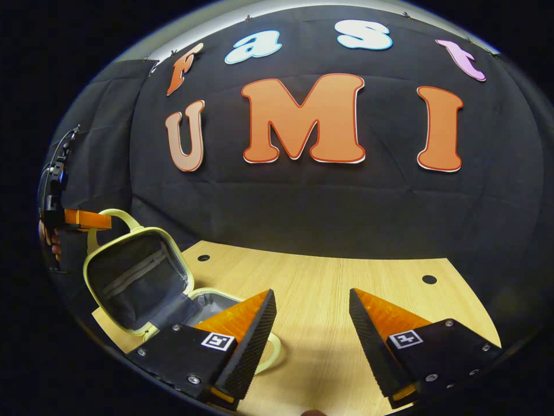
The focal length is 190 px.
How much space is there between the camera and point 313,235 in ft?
1.972

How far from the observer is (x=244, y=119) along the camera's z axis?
20.36 inches

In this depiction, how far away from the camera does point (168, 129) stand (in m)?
0.633

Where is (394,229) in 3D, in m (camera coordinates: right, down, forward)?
(0.362, 0.076, 0.487)

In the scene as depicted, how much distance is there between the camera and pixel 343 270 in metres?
0.536

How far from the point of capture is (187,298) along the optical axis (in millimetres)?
372

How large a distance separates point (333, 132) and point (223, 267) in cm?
60.8

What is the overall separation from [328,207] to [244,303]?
18.16 inches

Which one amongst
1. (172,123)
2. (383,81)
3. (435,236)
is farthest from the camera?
(172,123)

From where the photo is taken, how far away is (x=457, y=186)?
1.134ft

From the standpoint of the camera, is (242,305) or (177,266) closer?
(242,305)

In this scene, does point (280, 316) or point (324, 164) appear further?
point (324, 164)

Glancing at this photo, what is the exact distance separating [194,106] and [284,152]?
429mm

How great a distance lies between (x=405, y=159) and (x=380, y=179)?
102mm

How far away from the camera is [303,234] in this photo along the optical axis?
0.613 metres

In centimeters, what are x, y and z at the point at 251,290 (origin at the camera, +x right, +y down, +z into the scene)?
(-8.5, 27.1, 49.2)

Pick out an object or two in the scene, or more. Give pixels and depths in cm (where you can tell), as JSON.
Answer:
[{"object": "light wooden table", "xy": [336, 289], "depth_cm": 45.2}, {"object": "small pale yellow-green suitcase", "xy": [136, 283]}]

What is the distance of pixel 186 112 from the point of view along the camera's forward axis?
56.5 cm
